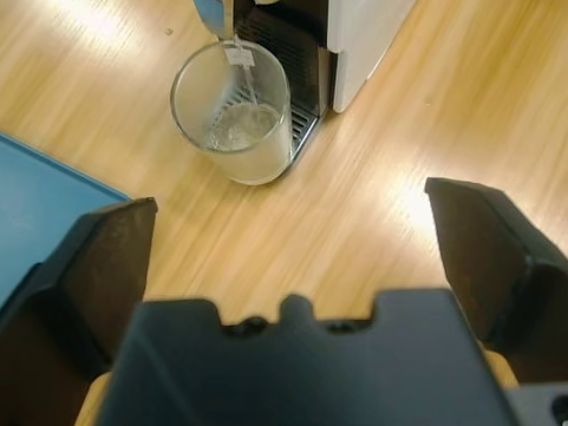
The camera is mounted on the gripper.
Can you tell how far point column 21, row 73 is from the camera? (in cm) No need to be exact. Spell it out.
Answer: Thirty-five centimetres
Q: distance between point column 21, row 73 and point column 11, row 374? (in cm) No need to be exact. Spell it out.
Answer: Forty centimetres
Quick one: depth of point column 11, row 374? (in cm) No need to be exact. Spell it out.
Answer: Six centimetres
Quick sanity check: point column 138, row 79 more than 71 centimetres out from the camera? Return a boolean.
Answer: False
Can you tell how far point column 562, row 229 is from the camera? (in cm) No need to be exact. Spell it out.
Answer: Twenty-eight centimetres
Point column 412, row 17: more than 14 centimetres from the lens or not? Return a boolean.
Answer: True
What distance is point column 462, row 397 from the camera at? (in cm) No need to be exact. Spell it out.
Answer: Four centimetres
